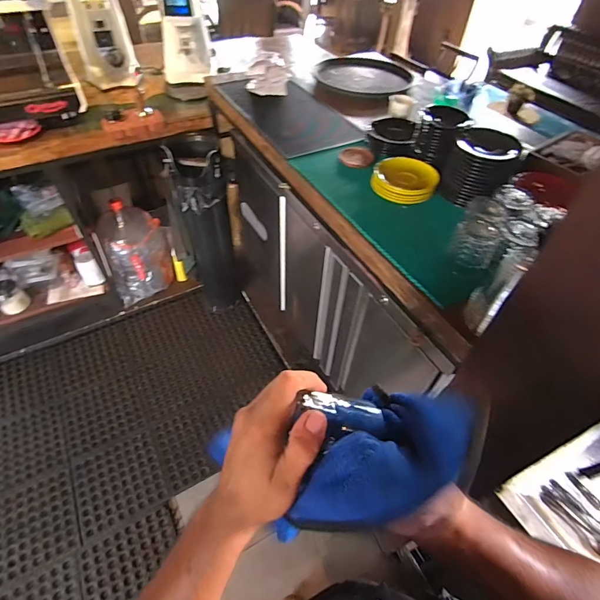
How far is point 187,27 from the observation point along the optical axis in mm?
1510

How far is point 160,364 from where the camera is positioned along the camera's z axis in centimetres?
173.5

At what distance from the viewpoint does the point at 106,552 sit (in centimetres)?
127.4

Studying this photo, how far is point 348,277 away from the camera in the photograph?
1.049m

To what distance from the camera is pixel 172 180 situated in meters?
1.466

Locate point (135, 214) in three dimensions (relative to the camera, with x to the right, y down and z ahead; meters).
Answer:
(-0.799, -0.416, 1.792)

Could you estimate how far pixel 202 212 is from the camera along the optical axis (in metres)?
1.470

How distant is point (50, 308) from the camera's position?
1.758 meters

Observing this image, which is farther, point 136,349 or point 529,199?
point 136,349

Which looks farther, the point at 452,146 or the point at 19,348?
the point at 19,348

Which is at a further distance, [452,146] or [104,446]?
[104,446]

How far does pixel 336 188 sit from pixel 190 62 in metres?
1.138

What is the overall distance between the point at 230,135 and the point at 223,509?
1.420 metres

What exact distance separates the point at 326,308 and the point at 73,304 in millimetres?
1306

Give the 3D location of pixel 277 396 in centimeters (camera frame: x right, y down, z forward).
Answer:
(-1.8, 8.0, 30.7)

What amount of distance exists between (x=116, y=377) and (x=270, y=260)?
88.9 centimetres

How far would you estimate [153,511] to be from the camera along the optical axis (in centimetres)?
135.3

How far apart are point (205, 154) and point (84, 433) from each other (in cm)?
122.7

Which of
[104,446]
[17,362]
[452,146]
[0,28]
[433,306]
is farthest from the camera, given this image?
[17,362]

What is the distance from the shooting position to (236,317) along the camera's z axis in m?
1.918

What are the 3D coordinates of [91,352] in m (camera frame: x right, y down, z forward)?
(-1.001, 0.250, 1.769)

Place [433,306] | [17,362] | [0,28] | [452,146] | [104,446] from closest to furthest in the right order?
[433,306] < [452,146] < [0,28] < [104,446] < [17,362]

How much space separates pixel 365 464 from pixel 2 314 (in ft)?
6.543
